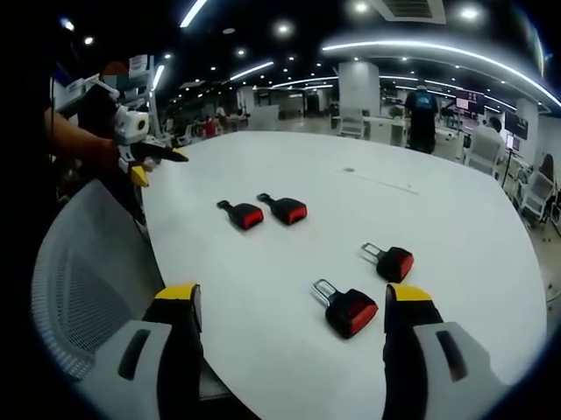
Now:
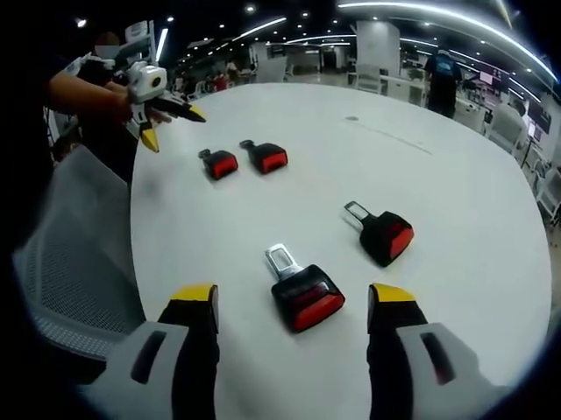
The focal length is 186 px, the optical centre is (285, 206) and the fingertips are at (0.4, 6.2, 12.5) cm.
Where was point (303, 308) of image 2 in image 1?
[353, 317]
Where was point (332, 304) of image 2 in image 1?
[370, 313]
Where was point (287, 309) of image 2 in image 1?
[340, 322]
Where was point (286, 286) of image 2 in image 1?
[338, 305]
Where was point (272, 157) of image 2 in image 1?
[295, 211]
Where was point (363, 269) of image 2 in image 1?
[381, 289]
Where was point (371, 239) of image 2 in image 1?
[384, 268]
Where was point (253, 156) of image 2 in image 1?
[275, 209]
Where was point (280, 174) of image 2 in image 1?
[303, 225]
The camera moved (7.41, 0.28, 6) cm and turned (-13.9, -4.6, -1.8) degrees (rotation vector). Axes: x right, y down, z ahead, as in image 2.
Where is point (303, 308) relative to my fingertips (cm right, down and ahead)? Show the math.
Match in image 1: (353, 317)
Lens distortion: too large to triangulate
Depth by eye ≈ 12.8 cm
Right of the camera ≈ 1.3 cm
Down from the camera ≈ 7.9 cm
Offset = (right, down, depth) - fingertips = (1.3, 7.9, 12.8) - (0.4, 6.2, 12.5) = (0.9, 1.7, 0.3) cm
Would closing now pinch that exact spot? maybe
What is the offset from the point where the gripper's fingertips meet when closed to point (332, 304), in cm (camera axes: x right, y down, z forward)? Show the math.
Match in image 1: (370, 313)
Lens distortion: too large to triangulate
Depth by eye ≈ 13.0 cm
Right of the camera ≈ 3.7 cm
Down from the camera ≈ 7.8 cm
Offset = (right, down, depth) - fingertips = (3.7, 7.8, 13.0) - (0.4, 6.2, 12.5) = (3.3, 1.6, 0.5) cm
Would closing now pinch that exact spot? maybe
